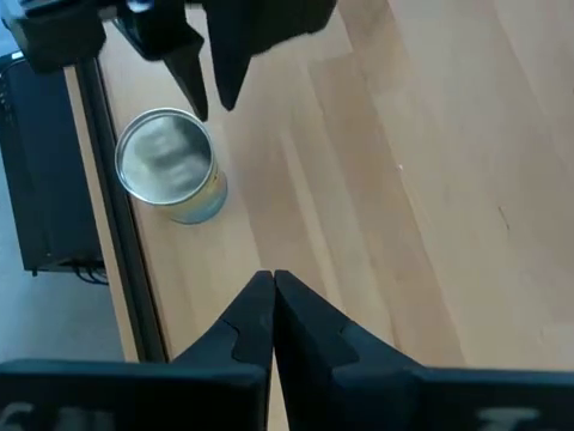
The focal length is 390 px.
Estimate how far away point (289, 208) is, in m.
0.351
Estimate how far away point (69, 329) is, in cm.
116.2
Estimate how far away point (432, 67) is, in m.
0.362
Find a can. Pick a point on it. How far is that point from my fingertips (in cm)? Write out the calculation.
Where the fingertips would meet: pixel (270, 287), depth: about 11.0 cm
Can: pixel (168, 171), depth: about 26.6 cm
Forward = object depth - fingertip depth = 26.6 - 11.0 = 15.6 cm
Right of the fingertips: about -5.5 cm
Down from the fingertips: about -5.2 cm
Straight-line distance = sqrt(forward^2 + right^2 + down^2) = sqrt(15.6^2 + (-5.5)^2 + (-5.2)^2) = 17.3 cm
